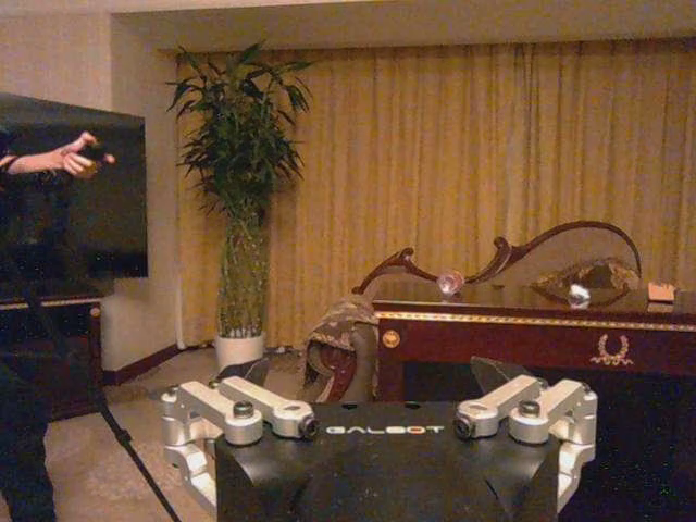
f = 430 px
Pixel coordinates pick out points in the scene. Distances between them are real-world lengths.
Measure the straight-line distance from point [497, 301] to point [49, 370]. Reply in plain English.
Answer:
Close to 218 cm.
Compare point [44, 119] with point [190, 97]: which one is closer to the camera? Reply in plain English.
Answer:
Point [44, 119] is the nearer one.
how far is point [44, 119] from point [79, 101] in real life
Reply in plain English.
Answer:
Roughly 60 cm.
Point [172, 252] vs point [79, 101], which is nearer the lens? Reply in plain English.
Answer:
Point [79, 101], I think.
